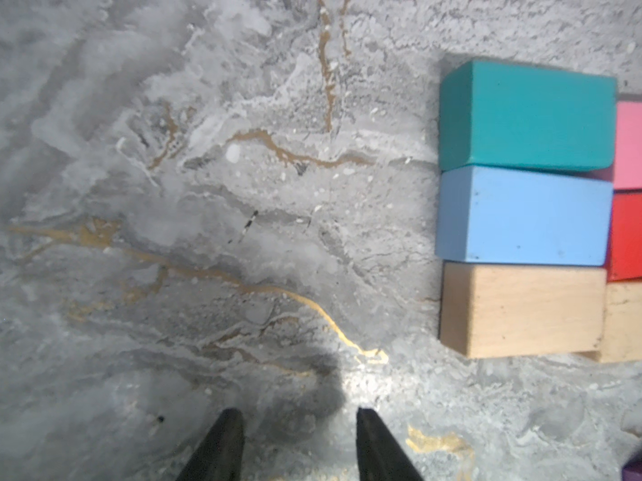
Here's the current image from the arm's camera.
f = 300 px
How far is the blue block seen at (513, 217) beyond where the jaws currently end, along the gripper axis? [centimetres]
Close to 3.0 centimetres.
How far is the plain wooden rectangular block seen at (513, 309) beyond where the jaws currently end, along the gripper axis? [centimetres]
Close to 2.0 centimetres.
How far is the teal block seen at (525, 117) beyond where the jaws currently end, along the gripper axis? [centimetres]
Close to 4.2 centimetres.
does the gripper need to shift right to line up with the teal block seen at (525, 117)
Yep.
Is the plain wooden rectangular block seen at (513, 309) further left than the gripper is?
Nope.
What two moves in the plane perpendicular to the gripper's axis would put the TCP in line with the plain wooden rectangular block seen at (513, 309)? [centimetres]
Move 7.1 centimetres right and 2.8 centimetres up.
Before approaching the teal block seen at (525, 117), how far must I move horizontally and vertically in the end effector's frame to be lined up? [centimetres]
You'd move 7.2 centimetres right and 8.2 centimetres up.
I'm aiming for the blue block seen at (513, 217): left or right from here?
Looks like right.
